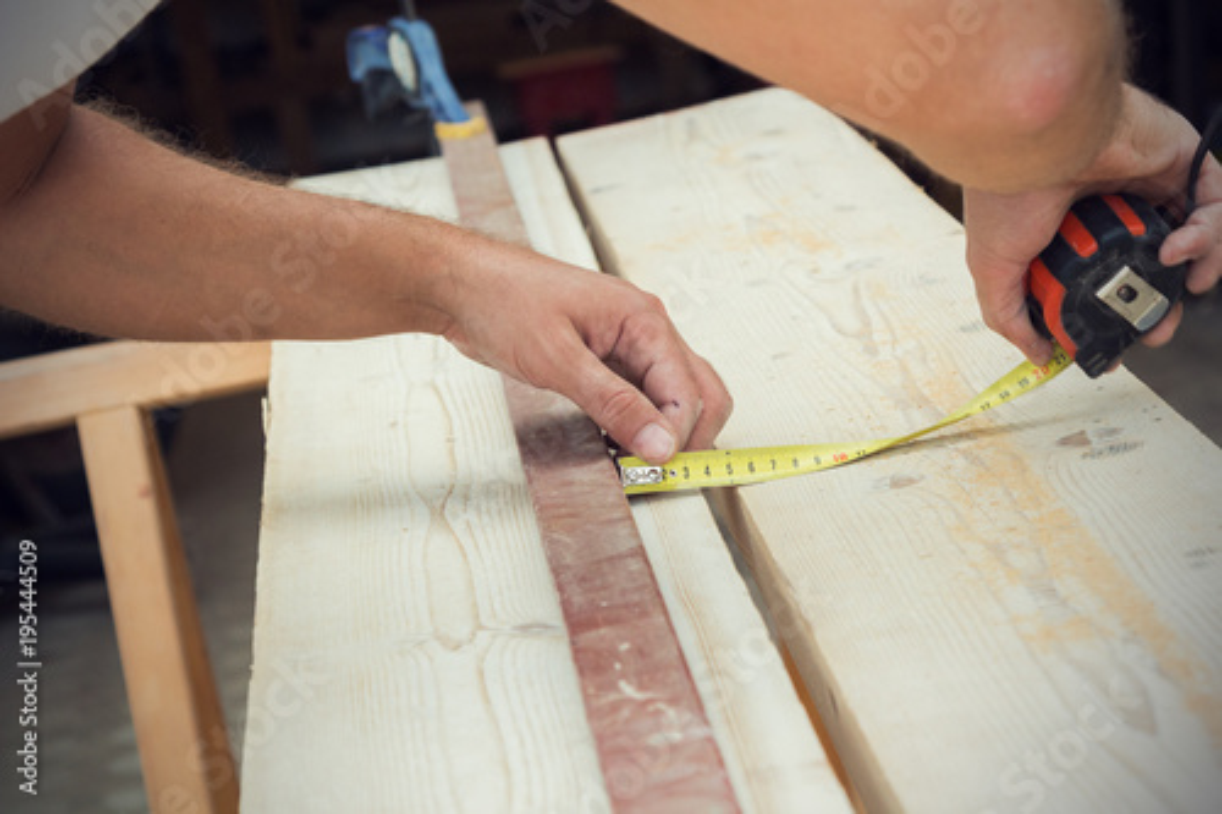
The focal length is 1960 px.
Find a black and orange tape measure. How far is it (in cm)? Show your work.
Position in the image: (1103, 279)
Endpoints: (1074, 358), (1135, 196)
Size in the image = sqrt((1135 - 1074)^2 + (358 - 196)^2) = 173 px
True size ≈ 7.7 cm
Depth = focal length * true size / size in the image = 1960 * 7.7 / 173 = 87.2 cm
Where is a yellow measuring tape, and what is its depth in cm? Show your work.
Position in the image: (815, 455)
Endpoints: (624, 490), (1069, 363)
Size in the image = sqrt((1069 - 624)^2 + (490 - 363)^2) = 463 px
True size ≈ 21.9 cm
Depth = focal length * true size / size in the image = 1960 * 21.9 / 463 = 92.7 cm
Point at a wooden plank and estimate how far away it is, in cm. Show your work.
Position in the image: (468, 587)
Endpoints: (311, 182), (595, 807)
Size in the image = sqrt((595 - 311)^2 + (807 - 182)^2) = 686 px
True size ≈ 30.0 cm
Depth = focal length * true size / size in the image = 1960 * 30.0 / 686 = 85.7 cm
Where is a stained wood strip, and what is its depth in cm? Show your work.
Position in the image: (600, 565)
Endpoints: (477, 111), (678, 805)
Size in the image = sqrt((678 - 477)^2 + (805 - 111)^2) = 723 px
True size ≈ 30.1 cm
Depth = focal length * true size / size in the image = 1960 * 30.1 / 723 = 81.6 cm
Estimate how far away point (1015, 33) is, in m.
0.711
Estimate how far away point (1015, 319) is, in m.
0.919
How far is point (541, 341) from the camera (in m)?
0.939
